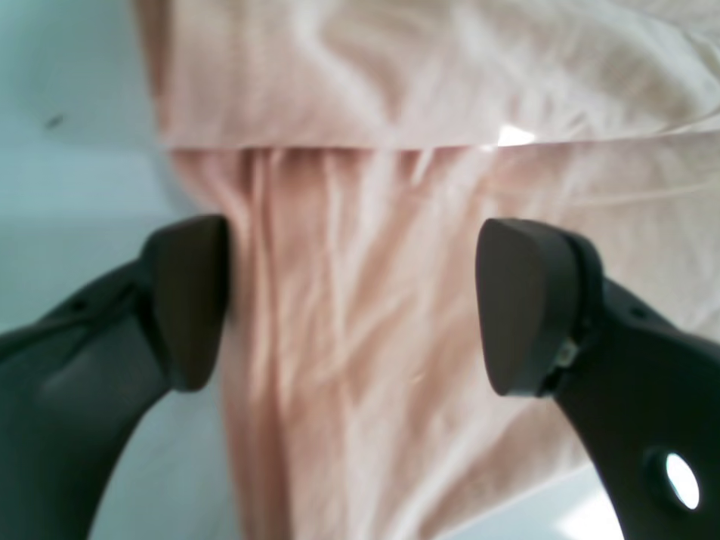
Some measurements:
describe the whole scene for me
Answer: A pinkish-beige piece of fabric lies on a pale, bluish-white surface, with one part folded over across the top. Two dark gripper fingers come in from the left and right edges. The image is a bit blurry, and there are a few bright spots of light.
depth of the surface at (353, 214)
Use centimeters.
Answer: 13.4
What's the camera's distance to the point at (353, 248) (centimeters)?
Answer: 13.4
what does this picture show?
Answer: A close-up of a pale pinkish-beige fabric, folded and wrinkled, with dark gripper fingers on either side of it.
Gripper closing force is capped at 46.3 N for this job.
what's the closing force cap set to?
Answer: The closing force is capped at 46.3 N.
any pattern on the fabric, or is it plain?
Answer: Plain, with creases and folds
